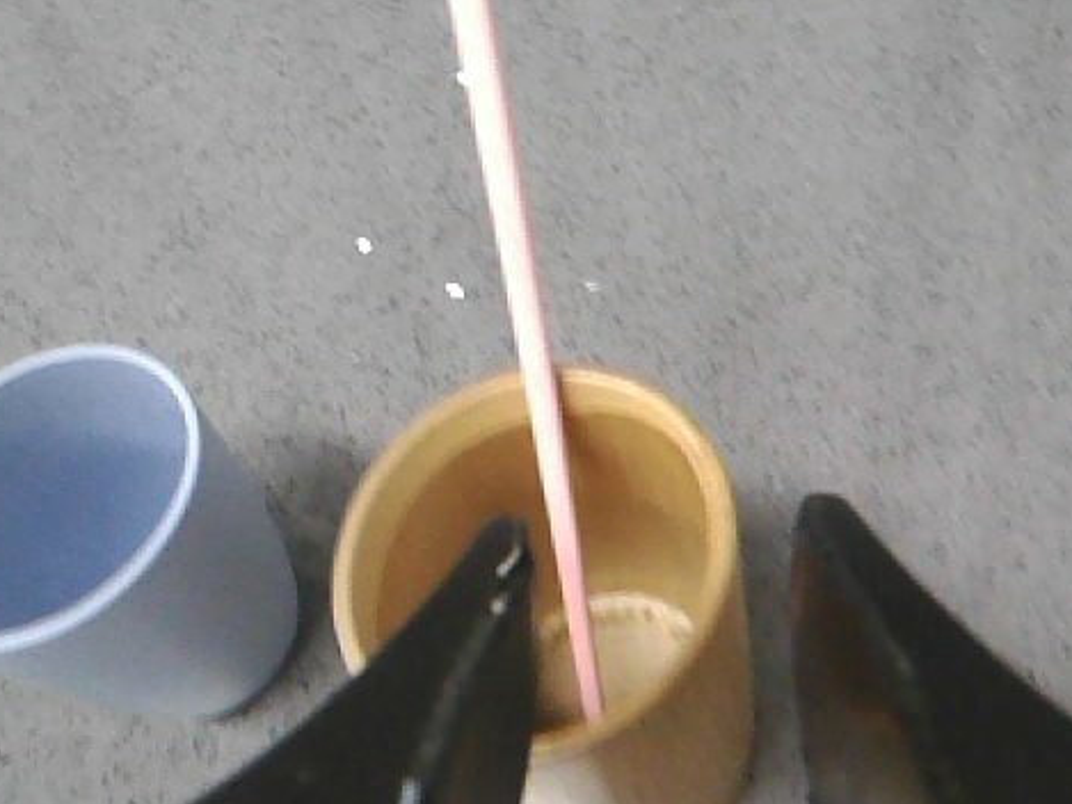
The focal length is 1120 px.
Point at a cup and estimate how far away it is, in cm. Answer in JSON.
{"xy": [101, 601], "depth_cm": 25.3}
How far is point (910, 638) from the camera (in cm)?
8.4
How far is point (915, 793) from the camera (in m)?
0.067
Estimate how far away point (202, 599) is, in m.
0.281
